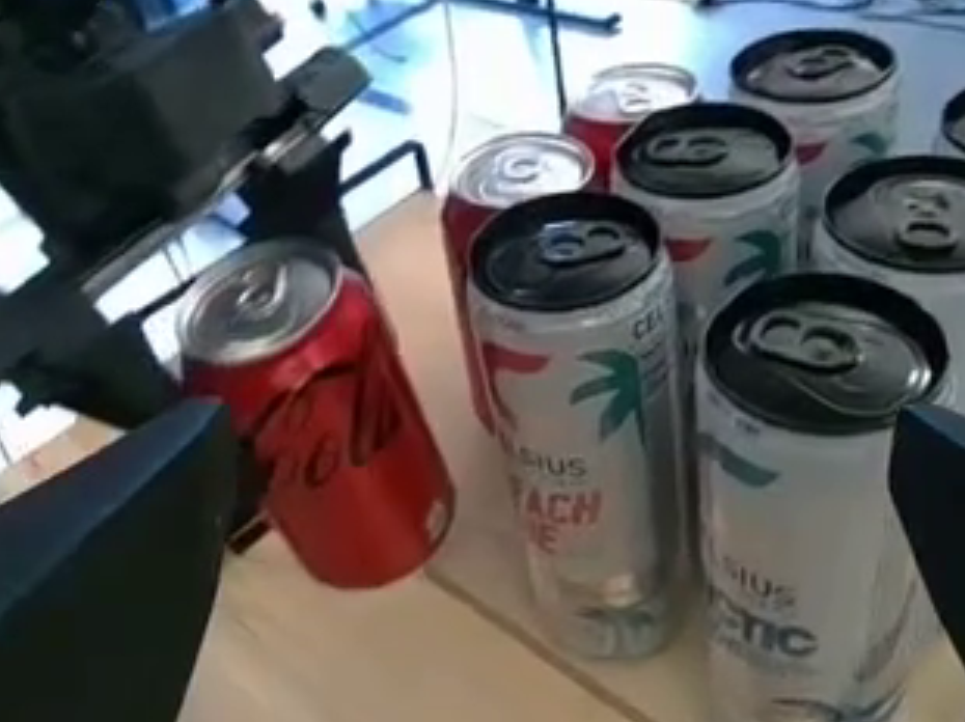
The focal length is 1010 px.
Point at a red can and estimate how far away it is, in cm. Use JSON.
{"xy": [291, 346], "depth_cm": 30.6}
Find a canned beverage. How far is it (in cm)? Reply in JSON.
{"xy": [568, 269], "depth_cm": 27.3}
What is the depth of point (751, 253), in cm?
29.6
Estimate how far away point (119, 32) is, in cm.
29.2
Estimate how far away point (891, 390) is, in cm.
21.7
